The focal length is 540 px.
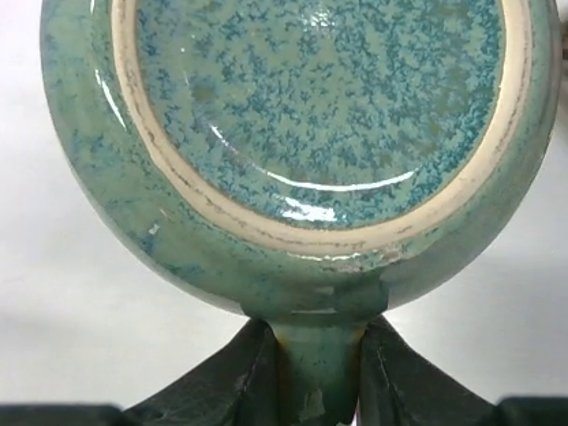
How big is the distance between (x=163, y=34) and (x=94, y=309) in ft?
1.364

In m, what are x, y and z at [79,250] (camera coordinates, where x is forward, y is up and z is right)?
(0.506, -0.035, -0.186)

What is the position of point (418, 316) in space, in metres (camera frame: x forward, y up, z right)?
(0.365, -0.072, 0.094)

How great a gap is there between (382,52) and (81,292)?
1.456 ft

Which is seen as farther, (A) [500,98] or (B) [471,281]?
(B) [471,281]

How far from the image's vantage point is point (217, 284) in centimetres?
10.2

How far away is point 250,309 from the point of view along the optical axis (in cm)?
10.6

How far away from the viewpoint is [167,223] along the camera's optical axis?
0.326 feet

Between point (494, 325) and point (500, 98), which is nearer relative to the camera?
point (500, 98)

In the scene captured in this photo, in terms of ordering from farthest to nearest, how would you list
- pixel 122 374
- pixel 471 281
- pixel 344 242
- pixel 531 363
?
1. pixel 122 374
2. pixel 471 281
3. pixel 531 363
4. pixel 344 242

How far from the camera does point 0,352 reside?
501 mm

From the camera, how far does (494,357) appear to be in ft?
1.104

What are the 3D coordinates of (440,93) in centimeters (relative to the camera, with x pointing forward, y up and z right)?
(10.3, 2.3, 3.0)

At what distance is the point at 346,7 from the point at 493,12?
0.094 ft

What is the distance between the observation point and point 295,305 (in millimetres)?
102

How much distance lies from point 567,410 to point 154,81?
0.293ft

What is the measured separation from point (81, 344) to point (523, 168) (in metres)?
0.444

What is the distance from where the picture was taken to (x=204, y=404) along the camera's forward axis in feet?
0.255

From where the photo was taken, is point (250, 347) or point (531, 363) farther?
point (531, 363)

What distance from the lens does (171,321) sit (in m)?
0.442

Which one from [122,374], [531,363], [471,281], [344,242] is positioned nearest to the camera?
[344,242]

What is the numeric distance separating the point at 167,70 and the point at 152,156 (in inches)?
0.68

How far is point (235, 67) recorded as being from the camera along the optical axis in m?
0.105
